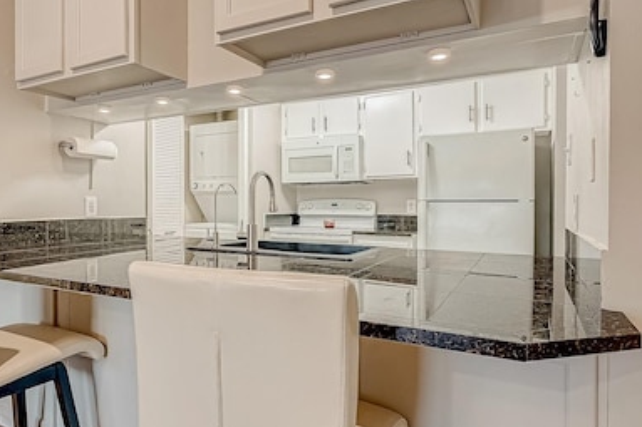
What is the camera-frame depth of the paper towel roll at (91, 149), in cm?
262.7
